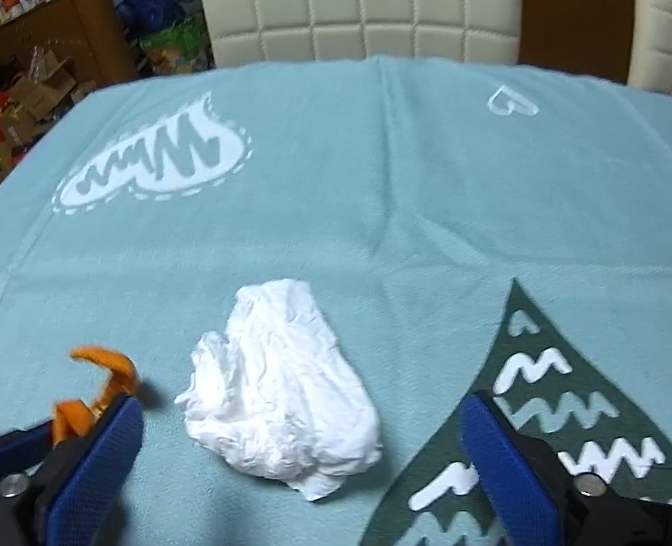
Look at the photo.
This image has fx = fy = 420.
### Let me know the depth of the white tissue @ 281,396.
13.3 cm.

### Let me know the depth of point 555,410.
15.0 cm.

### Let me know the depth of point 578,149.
26.5 cm.

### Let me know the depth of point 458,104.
31.2 cm.

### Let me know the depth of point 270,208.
24.5 cm.

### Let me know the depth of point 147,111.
36.6 cm.

